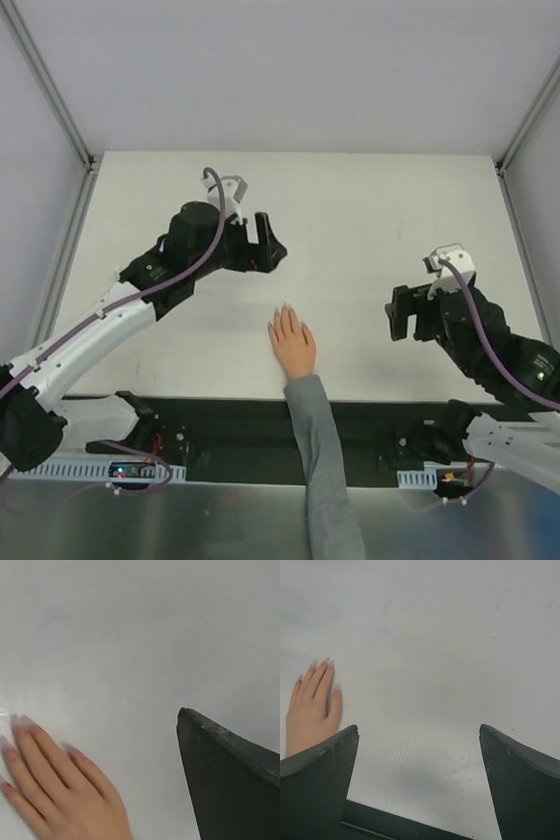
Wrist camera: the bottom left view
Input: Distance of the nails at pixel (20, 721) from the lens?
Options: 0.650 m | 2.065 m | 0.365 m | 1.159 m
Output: 0.365 m
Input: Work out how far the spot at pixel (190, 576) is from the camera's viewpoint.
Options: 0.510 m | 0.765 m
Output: 0.510 m
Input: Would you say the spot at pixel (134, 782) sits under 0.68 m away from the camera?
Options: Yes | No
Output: Yes
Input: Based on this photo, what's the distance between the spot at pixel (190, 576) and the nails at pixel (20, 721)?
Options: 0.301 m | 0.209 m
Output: 0.301 m
